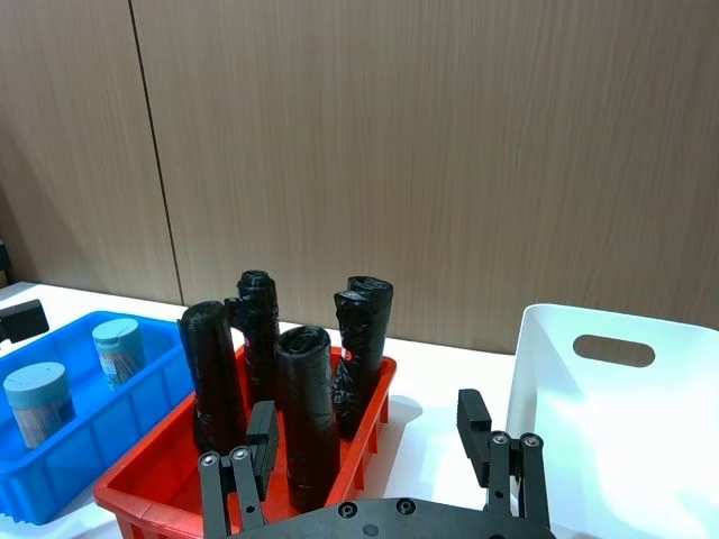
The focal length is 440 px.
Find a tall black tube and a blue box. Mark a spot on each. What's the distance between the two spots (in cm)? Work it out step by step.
Tall black tube: at (220, 423), depth ≈ 39.2 cm
Blue box: at (41, 477), depth ≈ 35.9 cm
Difference in the image plane ≈ 14.2 cm
Depth difference = 39.2 − 35.9 = 3.3 cm
Distance = √(difference in the image plane² + depth difference²) = √(14.2² + 3.3²) = 14.6 cm
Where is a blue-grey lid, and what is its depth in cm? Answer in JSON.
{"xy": [38, 384], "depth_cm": 41.9}
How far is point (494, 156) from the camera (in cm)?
52.2
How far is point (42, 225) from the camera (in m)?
0.797
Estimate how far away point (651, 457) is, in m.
0.422
